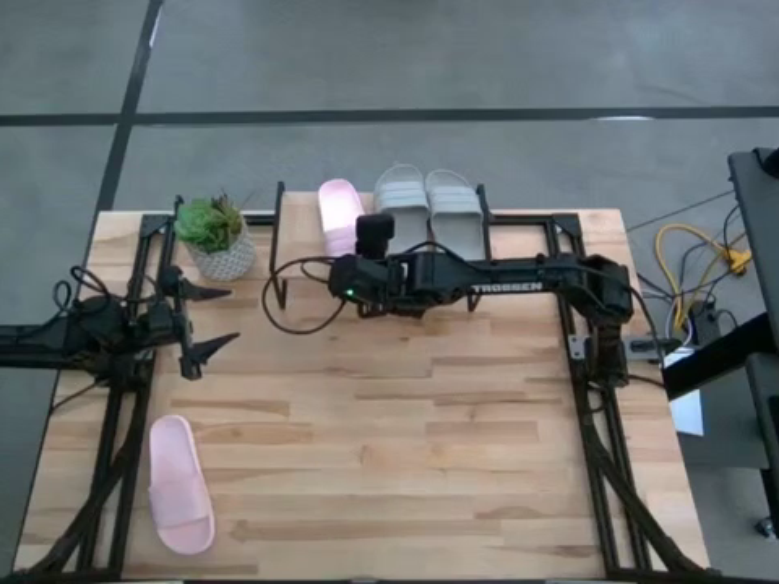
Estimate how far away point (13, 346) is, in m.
0.812
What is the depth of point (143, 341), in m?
0.809
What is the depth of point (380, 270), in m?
0.742
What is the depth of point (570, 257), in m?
0.679
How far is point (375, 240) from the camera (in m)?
0.840
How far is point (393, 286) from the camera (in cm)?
73.5
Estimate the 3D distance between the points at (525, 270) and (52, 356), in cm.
79.4
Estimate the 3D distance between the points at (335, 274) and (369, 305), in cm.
15.1
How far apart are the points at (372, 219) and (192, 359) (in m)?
0.357
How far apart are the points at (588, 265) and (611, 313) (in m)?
0.081
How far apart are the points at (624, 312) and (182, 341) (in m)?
0.655
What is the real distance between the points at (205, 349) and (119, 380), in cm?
21.5
